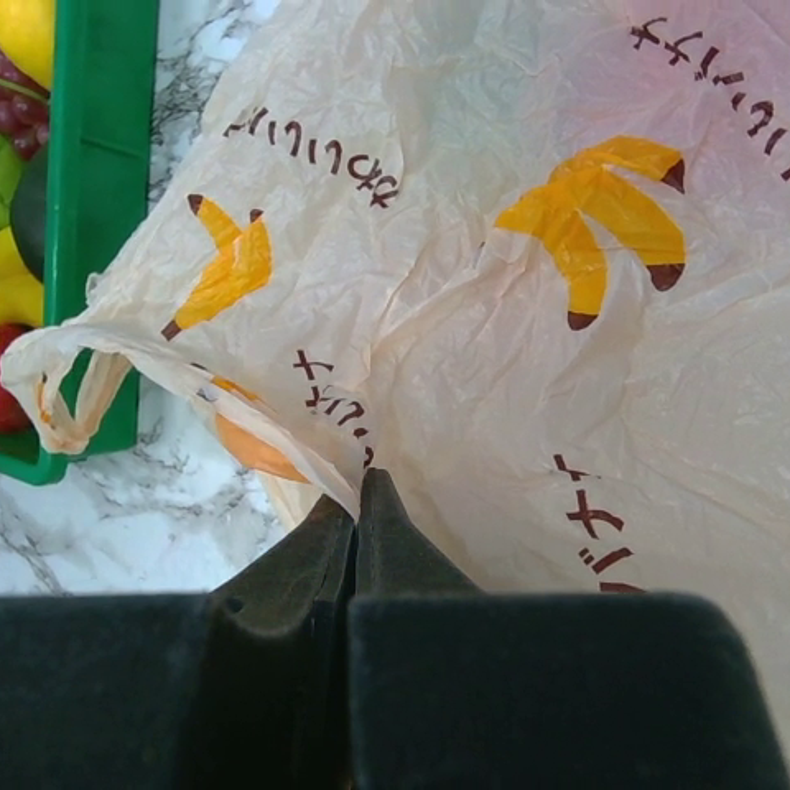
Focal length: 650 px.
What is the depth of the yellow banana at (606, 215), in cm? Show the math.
True size ≈ 4.6 cm
Edge pixels: (567, 162), (662, 290)
Apparent size = sqrt((662 - 567)^2 + (290 - 162)^2) = 159 px
Depth = focal length * true size / apparent size = 650 * 4.6 / 159 = 18.8 cm
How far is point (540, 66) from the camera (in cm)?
19.1
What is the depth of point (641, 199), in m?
0.182
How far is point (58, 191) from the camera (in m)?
0.325
